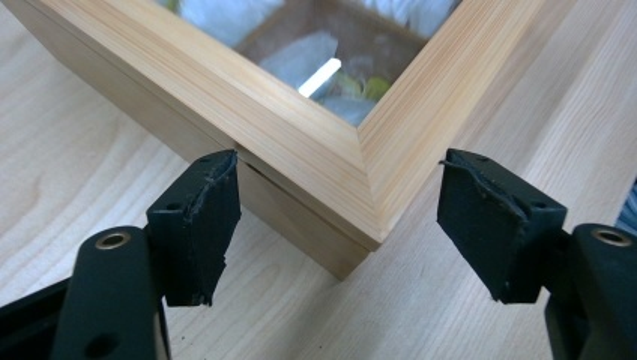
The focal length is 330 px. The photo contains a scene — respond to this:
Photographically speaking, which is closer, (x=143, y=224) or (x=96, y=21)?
(x=96, y=21)

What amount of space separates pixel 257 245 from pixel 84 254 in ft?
0.338

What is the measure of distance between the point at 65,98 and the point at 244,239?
0.145 meters

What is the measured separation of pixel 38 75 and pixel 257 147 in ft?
0.663

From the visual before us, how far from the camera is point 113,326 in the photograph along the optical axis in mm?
50

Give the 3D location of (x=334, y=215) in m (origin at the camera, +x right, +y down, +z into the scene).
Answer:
(0.004, 0.009, 0.088)

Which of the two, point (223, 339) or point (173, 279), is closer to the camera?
point (173, 279)

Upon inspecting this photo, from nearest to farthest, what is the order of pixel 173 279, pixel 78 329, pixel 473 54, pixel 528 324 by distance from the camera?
pixel 78 329
pixel 173 279
pixel 473 54
pixel 528 324

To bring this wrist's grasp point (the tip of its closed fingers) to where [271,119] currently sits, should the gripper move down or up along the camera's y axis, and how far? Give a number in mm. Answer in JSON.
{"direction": "up", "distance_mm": 20}

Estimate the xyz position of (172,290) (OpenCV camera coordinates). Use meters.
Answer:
(-0.034, 0.026, 0.075)

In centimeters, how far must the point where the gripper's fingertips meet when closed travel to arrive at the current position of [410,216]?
7.5

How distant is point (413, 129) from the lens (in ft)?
0.307

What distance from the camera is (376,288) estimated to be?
0.158m

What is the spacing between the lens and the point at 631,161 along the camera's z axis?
0.190 metres

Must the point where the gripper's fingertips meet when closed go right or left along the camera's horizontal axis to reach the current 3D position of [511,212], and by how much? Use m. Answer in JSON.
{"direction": "right", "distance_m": 0.033}

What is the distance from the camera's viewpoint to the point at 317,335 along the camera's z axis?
149mm

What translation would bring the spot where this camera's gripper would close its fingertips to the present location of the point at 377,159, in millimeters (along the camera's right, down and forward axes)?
(6, -8, -22)

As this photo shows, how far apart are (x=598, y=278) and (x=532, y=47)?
223mm

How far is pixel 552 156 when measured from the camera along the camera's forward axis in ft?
0.624

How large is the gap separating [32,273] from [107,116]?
9.2 cm

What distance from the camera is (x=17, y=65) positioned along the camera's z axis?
0.206 meters

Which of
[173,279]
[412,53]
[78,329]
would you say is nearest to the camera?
[78,329]

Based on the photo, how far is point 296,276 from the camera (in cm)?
15.9

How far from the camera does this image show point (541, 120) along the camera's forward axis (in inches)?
7.87

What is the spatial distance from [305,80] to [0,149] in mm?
179

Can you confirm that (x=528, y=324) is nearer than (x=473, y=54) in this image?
No

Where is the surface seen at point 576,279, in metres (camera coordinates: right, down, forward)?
(0.049, 0.019, 0.062)
